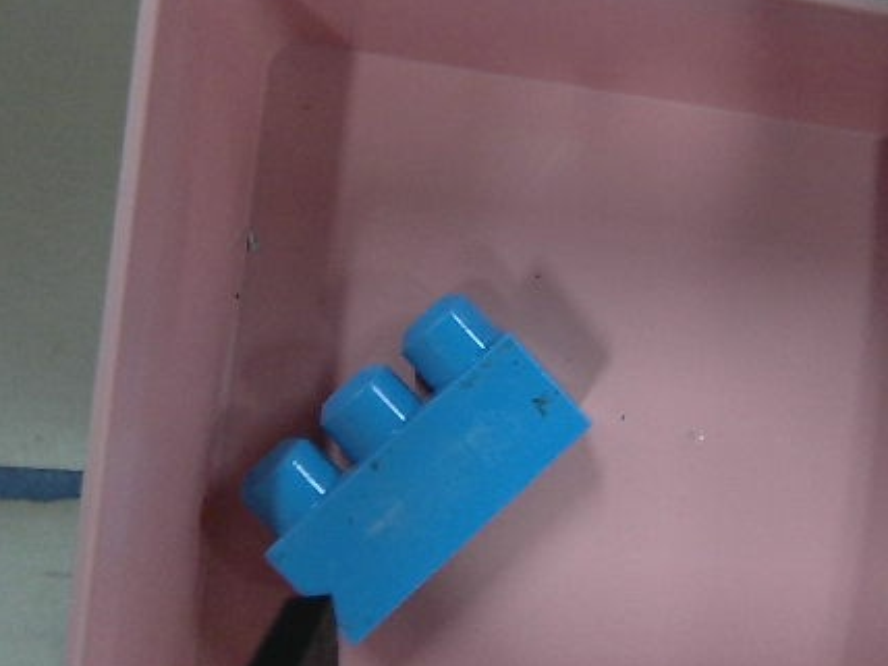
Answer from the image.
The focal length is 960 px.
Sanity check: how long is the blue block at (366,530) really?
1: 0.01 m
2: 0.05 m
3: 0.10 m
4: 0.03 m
3
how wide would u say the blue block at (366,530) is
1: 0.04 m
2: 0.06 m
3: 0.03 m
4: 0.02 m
2
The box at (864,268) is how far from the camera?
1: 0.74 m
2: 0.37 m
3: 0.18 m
2
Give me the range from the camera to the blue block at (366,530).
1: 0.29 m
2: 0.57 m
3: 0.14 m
1
